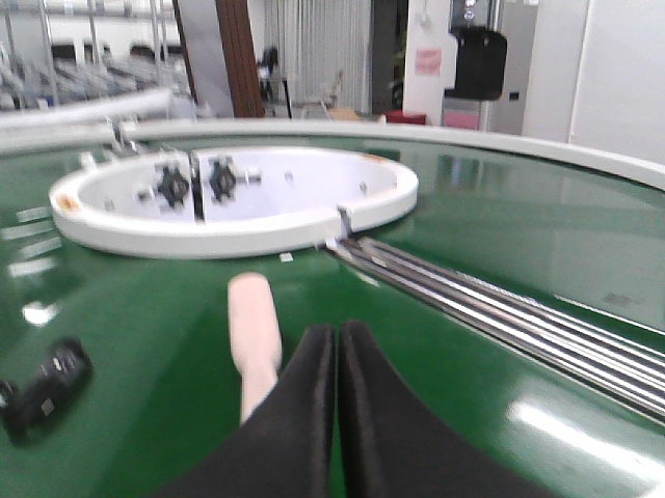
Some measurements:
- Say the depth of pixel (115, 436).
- 36.8 cm.
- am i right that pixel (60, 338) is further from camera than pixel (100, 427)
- Yes.
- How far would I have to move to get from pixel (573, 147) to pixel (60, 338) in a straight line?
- 121.5 cm.
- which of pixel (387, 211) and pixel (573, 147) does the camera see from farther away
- Pixel (573, 147).
